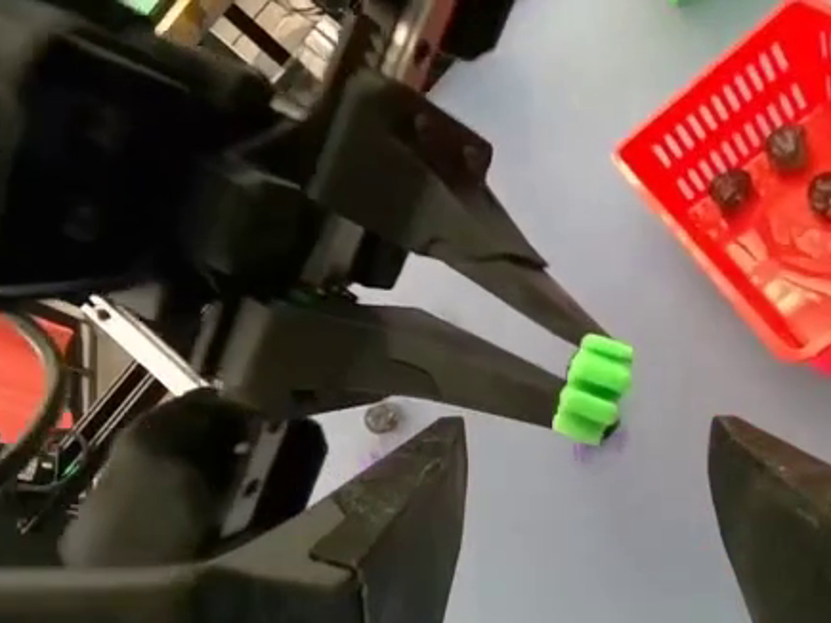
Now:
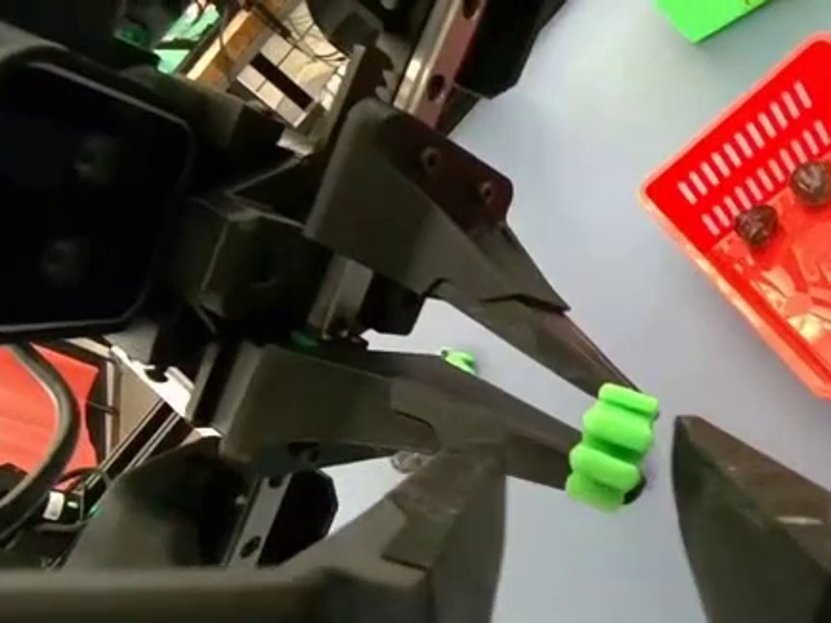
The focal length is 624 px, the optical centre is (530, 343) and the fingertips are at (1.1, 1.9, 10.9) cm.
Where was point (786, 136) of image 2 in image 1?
[762, 100]
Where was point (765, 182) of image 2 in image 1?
[740, 146]
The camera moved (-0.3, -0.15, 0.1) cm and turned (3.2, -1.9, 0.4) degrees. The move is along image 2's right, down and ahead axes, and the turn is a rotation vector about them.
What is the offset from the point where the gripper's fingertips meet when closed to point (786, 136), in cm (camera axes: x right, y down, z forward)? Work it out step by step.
Match in image 1: (762, 100)
Lens distortion: small
With the camera's turn undone = (762, 100) rotated by (-3.2, 1.9, -0.4) degrees = (779, 135)
Disparity in x = 779 - 786 = -7 px, too small to triangulate
Depth ≈ 31.0 cm
Right of the camera = (x - centre x) × depth / focal length = (786 - 530) × 31.0 / 624 = 12.7 cm
Down from the camera = (y - centre y) × depth / focal length = (136 - 343) × 31.0 / 624 = -10.3 cm
Offset = (right, down, depth) - fingertips = (12.7, -10.3, 31.0) - (1.1, 1.9, 10.9) = (11.6, -12.2, 20.1) cm
Would closing now pinch that exact spot? no
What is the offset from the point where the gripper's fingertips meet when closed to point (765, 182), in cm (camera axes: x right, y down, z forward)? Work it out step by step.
Match in image 1: (740, 146)
Lens distortion: small
With the camera's turn undone = (740, 146) rotated by (-3.2, 1.9, -0.4) degrees = (758, 180)
Disparity in x = 758 - 765 = -7 px, too small to triangulate
Depth ≈ 32.1 cm
Right of the camera ≈ 12.2 cm
Down from the camera ≈ -8.4 cm
Offset = (right, down, depth) - fingertips = (12.2, -8.4, 32.1) - (1.1, 1.9, 10.9) = (11.1, -10.3, 21.2) cm
Would closing now pinch that exact spot? no
